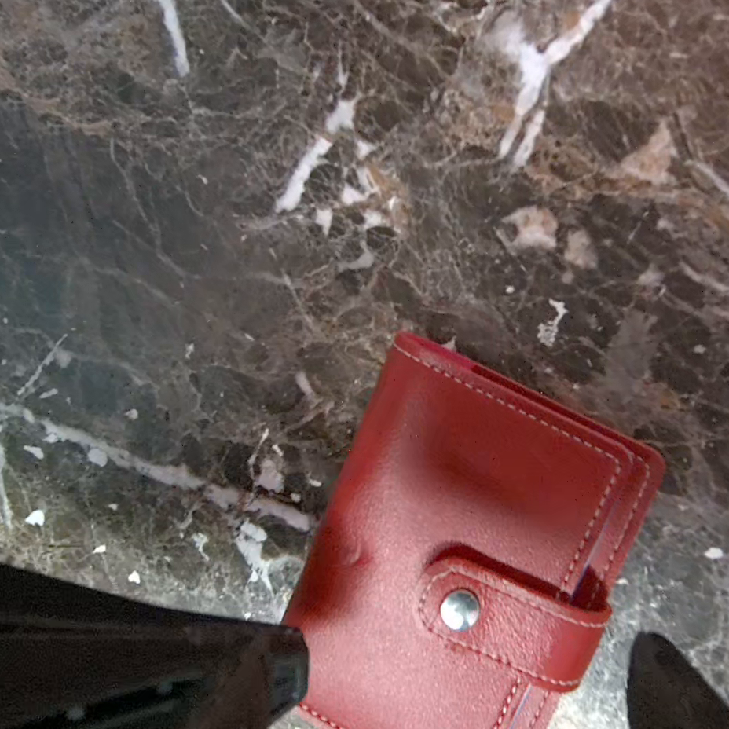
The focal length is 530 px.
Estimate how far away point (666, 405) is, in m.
0.14
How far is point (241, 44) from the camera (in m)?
0.17
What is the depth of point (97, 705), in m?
0.10
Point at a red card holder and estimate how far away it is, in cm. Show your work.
Pixel: (495, 496)
Endpoints: (320, 528), (599, 639)
Apparent size = √((599 − 320)² + (639 − 528)²) = 300 px
Real size ≈ 7.9 cm
Depth = focal length × real size ÷ apparent size = 530 × 7.9 ÷ 300 = 14.0 cm
